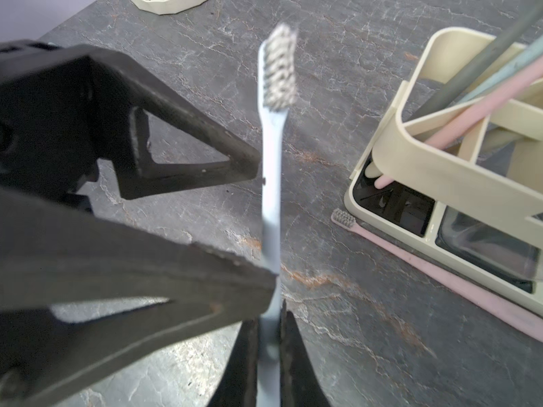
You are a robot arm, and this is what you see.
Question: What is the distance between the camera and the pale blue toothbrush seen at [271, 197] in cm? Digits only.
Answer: 9.6

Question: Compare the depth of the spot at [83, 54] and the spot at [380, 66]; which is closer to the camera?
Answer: spot at [83, 54]

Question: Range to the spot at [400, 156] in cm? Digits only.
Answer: 12.2

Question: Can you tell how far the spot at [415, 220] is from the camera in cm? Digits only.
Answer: 19.7

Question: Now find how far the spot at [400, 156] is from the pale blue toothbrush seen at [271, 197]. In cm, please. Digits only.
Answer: 7.6

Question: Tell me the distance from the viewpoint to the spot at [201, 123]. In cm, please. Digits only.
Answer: 9.5

